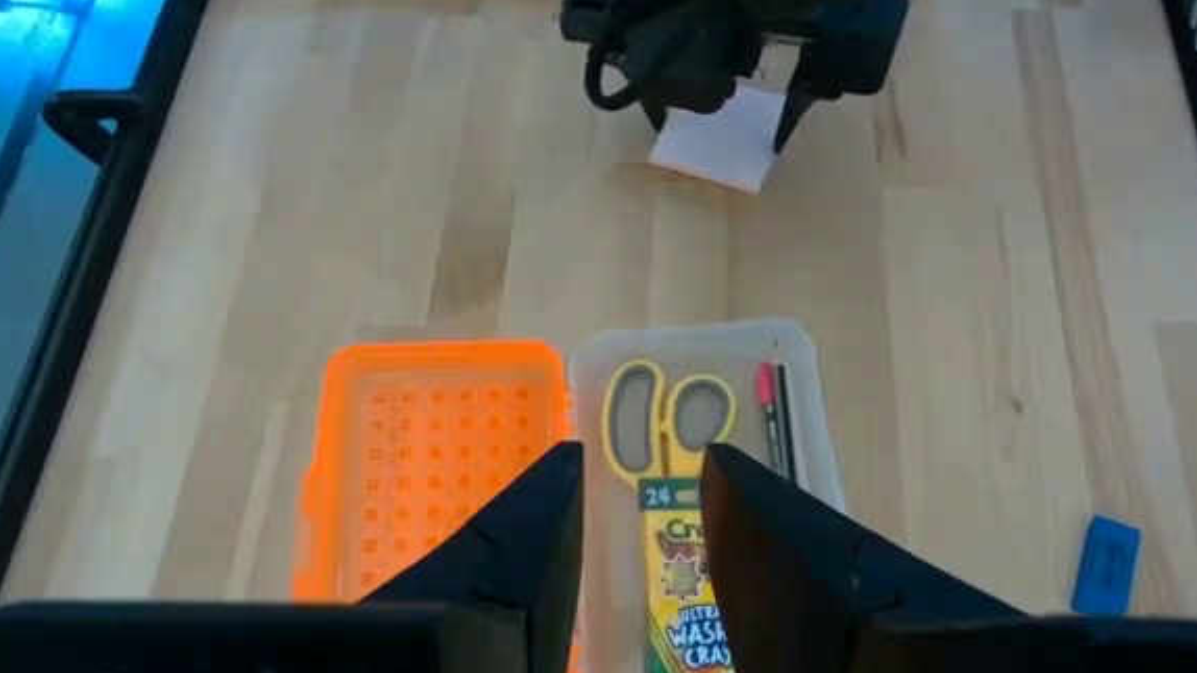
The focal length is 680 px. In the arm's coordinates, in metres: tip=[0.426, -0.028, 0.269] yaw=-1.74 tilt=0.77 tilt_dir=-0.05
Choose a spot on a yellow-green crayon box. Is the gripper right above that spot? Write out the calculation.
Yellow-green crayon box: pixel (687, 607)
Where the gripper would land: (663, 598)
Error right in the image ≈ 0.011 m
Error up in the image ≈ -0.004 m
Image right, in the arm's axes = (cos(yaw), sin(yaw)) = (cos(-1.74), sin(-1.74)) = (-0.168, -0.986)
Image up, in the arm's axes = (-sin(yaw), cos(yaw)) = (0.986, -0.168)
Move = error right · image right + error up · image up = 0.011 · (-0.168, -0.986) + (-0.004) · (0.986, -0.168) = (-0.006, -0.010) m
Goal = tip + move = (0.426, -0.028) + (-0.006, -0.010) = (0.420, -0.038) m
Length of the move = √((-0.006)² + (-0.010)²) = 0.012 m
Lined up (within 0.02 m)? 0.012 < 0.02, so yes
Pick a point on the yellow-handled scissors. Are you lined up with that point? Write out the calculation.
Yellow-handled scissors: pixel (666, 419)
Where the gripper would land: (663, 598)
Error right in the image ≈ 0.006 m
Error up in the image ≈ 0.097 m
Image right, in the arm's axes = (cos(yaw), sin(yaw)) = (cos(-1.74), sin(-1.74)) = (-0.168, -0.986)
Image up, in the arm's axes = (-sin(yaw), cos(yaw)) = (0.986, -0.168)
Move = error right · image right + error up · image up = 0.006 · (-0.168, -0.986) + 0.097 · (0.986, -0.168) = (0.095, -0.022) m
Goal = tip + move = (0.426, -0.028) + (0.095, -0.022) = (0.521, -0.050) m
Length of the move = √(0.095² + (-0.022)²) = 0.098 m
Lined up (within 0.02 m)? 0.098 ≥ 0.02, so no
